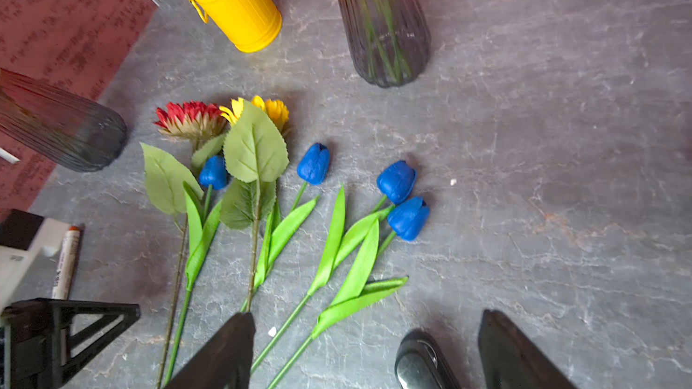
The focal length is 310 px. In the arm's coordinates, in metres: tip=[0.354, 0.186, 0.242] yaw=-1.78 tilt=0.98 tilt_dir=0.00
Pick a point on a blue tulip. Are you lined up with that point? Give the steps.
Blue tulip: at (313, 167)
Going straight down, the gripper lands at: (436, 333)
Error right in the picture ≈ -0.122 m
Error up in the picture ≈ 0.156 m
Picture right, in the arm's axes = (cos(yaw), sin(yaw)) = (cos(-1.78), sin(-1.78)) = (-0.208, -0.978)
Picture up, in the arm's axes = (-sin(yaw), cos(yaw)) = (0.978, -0.208)
Move = error right × picture right + error up × picture up = -0.122 × (-0.208, -0.978) + 0.156 × (0.978, -0.208) = (0.178, 0.087) m
New position = tip + move = (0.354, 0.186) + (0.178, 0.087) = (0.532, 0.273) m
Distance to move = √(0.178² + 0.087²) = 0.198 m
Lined up (within 0.02 m)? 0.198 ≥ 0.02, so no
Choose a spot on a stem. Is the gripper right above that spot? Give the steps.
Stem: at (310, 338)
Going straight down, the gripper lands at: (436, 333)
Error right in the picture ≈ -0.122 m
Error up in the picture ≈ -0.007 m
Picture right, in the arm's axes = (cos(yaw), sin(yaw)) = (cos(-1.78), sin(-1.78)) = (-0.208, -0.978)
Picture up, in the arm's axes = (-sin(yaw), cos(yaw)) = (0.978, -0.208)
Move = error right × picture right + error up × picture up = -0.122 × (-0.208, -0.978) + (-0.007) × (0.978, -0.208) = (0.019, 0.121) m
New position = tip + move = (0.354, 0.186) + (0.019, 0.121) = (0.373, 0.307) m
Distance to move = √(0.019² + 0.121²) = 0.122 m
Lined up (within 0.02 m)? 0.122 ≥ 0.02, so no
